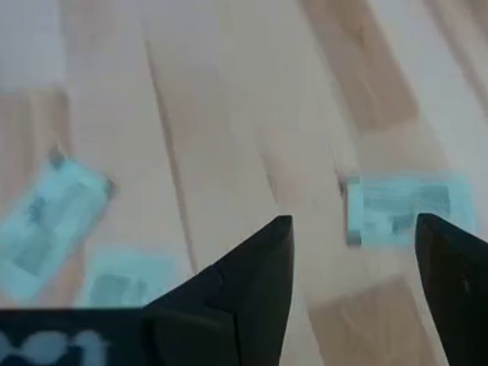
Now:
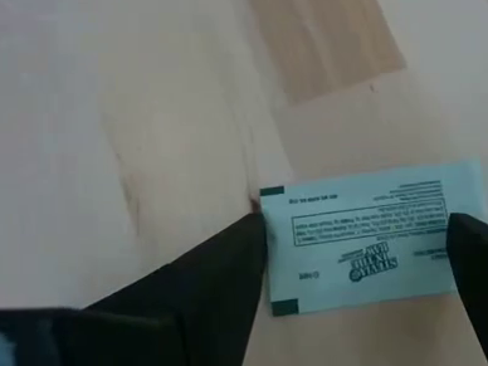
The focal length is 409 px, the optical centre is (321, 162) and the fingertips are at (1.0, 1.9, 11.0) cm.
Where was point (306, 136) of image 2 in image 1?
[369, 153]
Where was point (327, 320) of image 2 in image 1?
[378, 251]
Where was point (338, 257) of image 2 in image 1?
[387, 218]
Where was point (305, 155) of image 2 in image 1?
[369, 163]
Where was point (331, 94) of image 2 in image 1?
[381, 131]
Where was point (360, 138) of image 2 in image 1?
[398, 156]
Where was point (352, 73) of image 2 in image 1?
[392, 119]
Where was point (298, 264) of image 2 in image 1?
[364, 218]
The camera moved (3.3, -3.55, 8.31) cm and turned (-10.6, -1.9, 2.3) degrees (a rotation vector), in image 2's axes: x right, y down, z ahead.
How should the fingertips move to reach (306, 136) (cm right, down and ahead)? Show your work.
In image 1: (369, 153)
Lens distortion: small
With the camera's turn undone = (369, 153) rotated by (10.6, 1.9, -2.3) degrees = (382, 74)
Parallax in x = 382 - 306 = 76 px
Pixels from centre = 382 - 321 = 61 px
Depth = (focal length × move right - pixels from centre × move ahead) / parallax = (409 × 3.3 - 61 × 8.31) / 76 = (1349.7 - 506.91) / 76 = 842.79 / 76 = 11.1 cm
Right of the camera = (x - centre x) × depth / focal length = (306 - 321) × 11.1 / 409 = -0.4 cm
Down from the camera = (y - centre y) × depth / focal length = (136 - 162) × 11.1 / 409 = -0.7 cm
From the fingertips = (right, down, depth) - fingertips = (-0.4, -0.7, 11.1) - (1.0, 1.9, 11.0) = (-1.4, -2.6, 0.1) cm
Would closing now pinch that exact spot? no
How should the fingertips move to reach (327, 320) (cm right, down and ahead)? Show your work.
In image 1: (378, 251)
Lens distortion: small
With the camera's turn undone = (378, 251) rotated by (10.6, 1.9, -2.3) degrees = (392, 172)
Parallax in y = 172 - 320 = -148 px
Pixels from centre = 172 - 162 = 10 px
Depth = (focal length × move down - pixels from centre × move ahead) / parallax = (409 × (-3.55) - 10 × 8.31) / (-148) = (-1451.95 - 83.1) / (-148) = -1535.05 / (-148) = 10.4 cm
Right of the camera = (x - centre x) × depth / focal length = (327 - 321) × 10.4 / 409 = 0.2 cm
Down from the camera = (y - centre y) × depth / focal length = (320 - 162) × 10.4 / 409 = 4.0 cm
From the fingertips = (right, down, depth) - fingertips = (0.2, 4.0, 10.4) - (1.0, 1.9, 11.0) = (-0.8, 2.1, -0.6) cm
Would closing now pinch that exact spot? maybe
